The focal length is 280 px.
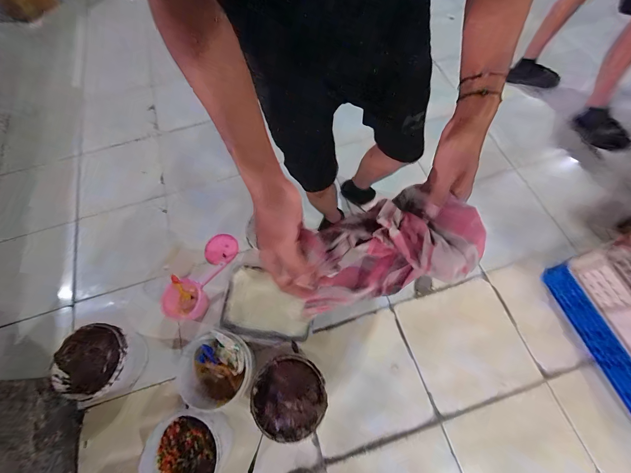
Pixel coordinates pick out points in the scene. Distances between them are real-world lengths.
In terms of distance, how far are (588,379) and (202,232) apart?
1.62 m

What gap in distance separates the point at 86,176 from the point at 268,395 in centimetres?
128.4

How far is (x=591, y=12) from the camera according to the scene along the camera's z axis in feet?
5.04

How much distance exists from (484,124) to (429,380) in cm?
94.0

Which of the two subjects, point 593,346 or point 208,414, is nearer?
point 208,414

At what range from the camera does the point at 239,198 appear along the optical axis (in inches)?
57.87

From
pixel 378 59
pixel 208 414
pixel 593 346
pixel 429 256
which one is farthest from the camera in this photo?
pixel 593 346

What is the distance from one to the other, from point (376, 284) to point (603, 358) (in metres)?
1.08

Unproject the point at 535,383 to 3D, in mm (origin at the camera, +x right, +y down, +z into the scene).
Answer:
(750, 504, 948)

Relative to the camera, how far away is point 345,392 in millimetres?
946

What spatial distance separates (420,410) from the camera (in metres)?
0.95

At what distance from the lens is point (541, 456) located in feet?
3.01

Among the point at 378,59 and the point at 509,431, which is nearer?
the point at 378,59

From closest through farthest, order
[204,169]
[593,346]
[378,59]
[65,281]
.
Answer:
1. [378,59]
2. [593,346]
3. [65,281]
4. [204,169]

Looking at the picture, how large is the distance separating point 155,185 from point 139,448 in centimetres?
105.9

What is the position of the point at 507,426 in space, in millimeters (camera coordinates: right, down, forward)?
(674, 669, 975)

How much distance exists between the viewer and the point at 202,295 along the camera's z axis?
1004 mm

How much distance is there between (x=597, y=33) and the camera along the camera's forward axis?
1.53 m

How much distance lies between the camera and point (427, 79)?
0.55 meters

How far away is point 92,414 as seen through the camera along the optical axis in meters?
0.97

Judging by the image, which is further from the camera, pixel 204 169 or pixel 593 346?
pixel 204 169

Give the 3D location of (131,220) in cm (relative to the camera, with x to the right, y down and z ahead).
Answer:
(-86.2, -7.6, 129.7)

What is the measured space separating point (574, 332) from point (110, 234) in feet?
6.35
